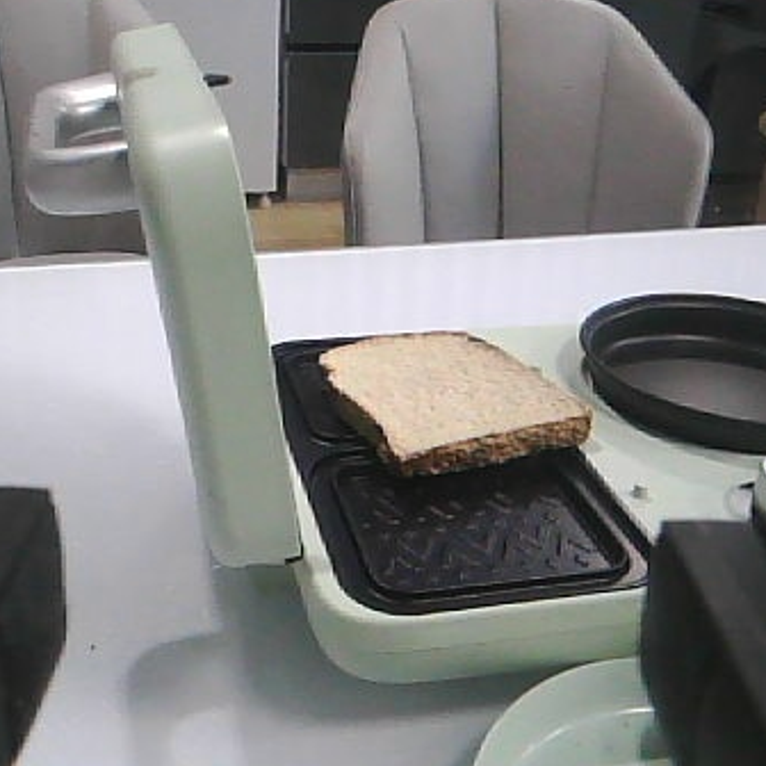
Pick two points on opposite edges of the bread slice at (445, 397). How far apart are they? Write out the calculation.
Real span ≈ 10.8 cm
Opposite edges: (342, 415), (549, 381)
Span in the image = √((549 − 342)² + (415 − 381)²) = 210 px
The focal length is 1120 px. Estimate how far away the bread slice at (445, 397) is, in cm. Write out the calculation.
Depth = focal length × real span / span in the image = 1120 × 10.8 / 210 = 57.6 cm
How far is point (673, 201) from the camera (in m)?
1.413
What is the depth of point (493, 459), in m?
0.517
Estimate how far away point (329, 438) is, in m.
0.541
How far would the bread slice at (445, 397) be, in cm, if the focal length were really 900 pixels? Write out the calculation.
Depth = focal length × real span / span in the image = 900 × 10.8 / 210 = 46.3 cm
